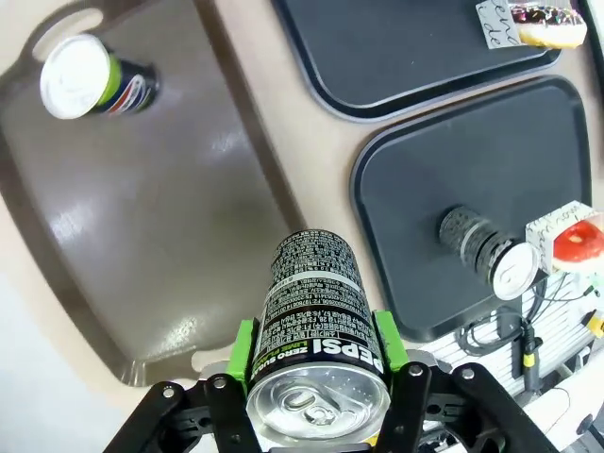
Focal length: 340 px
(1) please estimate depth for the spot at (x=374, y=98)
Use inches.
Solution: 11.7 in
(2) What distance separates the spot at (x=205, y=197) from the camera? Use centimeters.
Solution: 31.0 cm
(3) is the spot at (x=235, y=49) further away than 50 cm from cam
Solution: no
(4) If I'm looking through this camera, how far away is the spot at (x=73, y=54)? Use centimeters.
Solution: 14.7 cm
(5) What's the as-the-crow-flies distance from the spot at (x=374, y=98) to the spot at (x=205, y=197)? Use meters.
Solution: 0.185 m
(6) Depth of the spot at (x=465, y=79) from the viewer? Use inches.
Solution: 11.8 in
